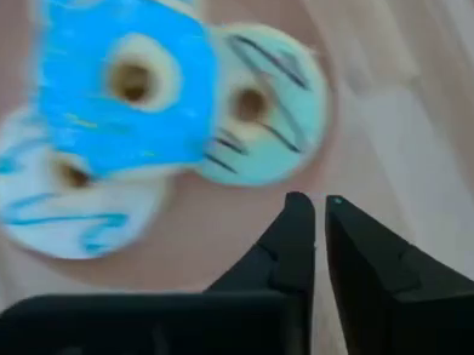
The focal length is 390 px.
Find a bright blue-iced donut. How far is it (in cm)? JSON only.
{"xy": [127, 70], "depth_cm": 16.0}
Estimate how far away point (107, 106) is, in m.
0.15
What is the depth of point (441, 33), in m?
0.24
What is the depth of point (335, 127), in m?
0.23
